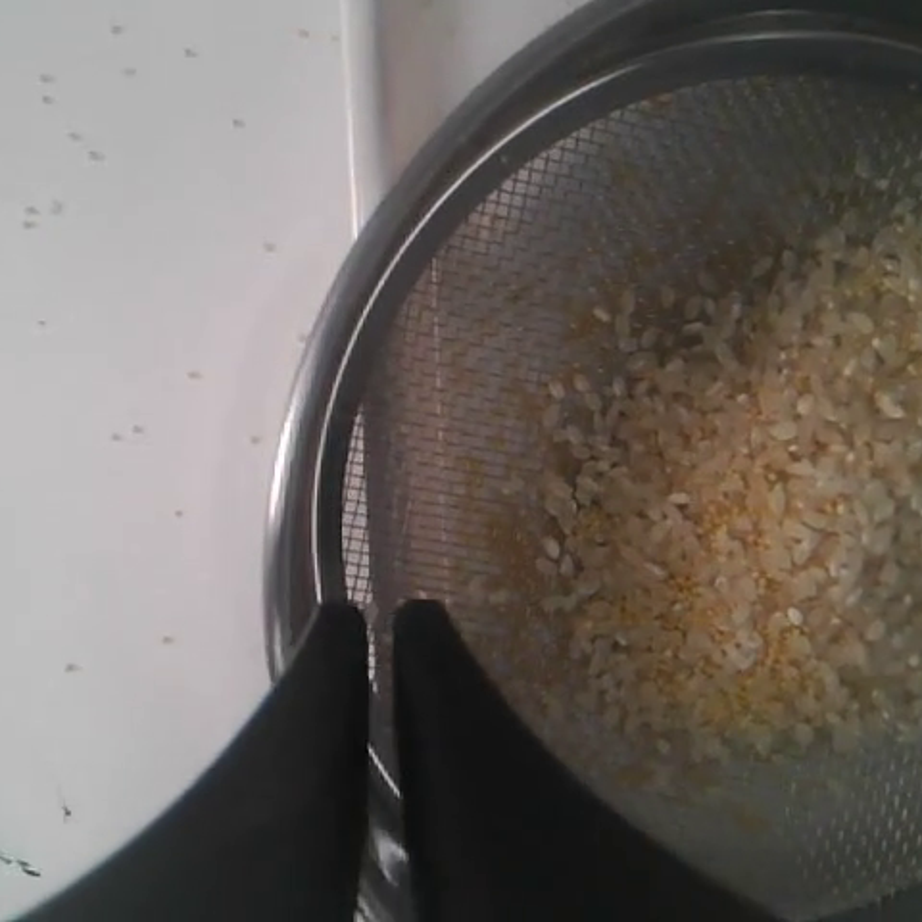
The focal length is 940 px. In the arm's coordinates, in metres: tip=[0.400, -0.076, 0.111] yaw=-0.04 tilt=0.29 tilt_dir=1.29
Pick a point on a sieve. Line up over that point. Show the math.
Sieve: pixel (648, 148)
Going straight down, the gripper lands at: (348, 541)
Error right in the picture ≈ 0.062 m
Error up in the picture ≈ 0.081 m
Picture right, in the arm's axes = (cos(yaw), sin(yaw)) = (cos(-0.04), sin(-0.04)) = (0.999, -0.040)
Picture up, in the arm's axes = (-sin(yaw), cos(yaw)) = (0.040, 0.999)
Move = error right × picture right + error up × picture up = 0.062 × (0.999, -0.040) + 0.081 × (0.040, 0.999) = (0.065, 0.078) m
Goal = tip + move = (0.400, -0.076) + (0.065, 0.078) = (0.465, 0.002) m
Length of the move = √(0.065² + 0.078²) = 0.102 m
Lined up to begin with (within 0.02 m)? 0.102 ≥ 0.02, so no
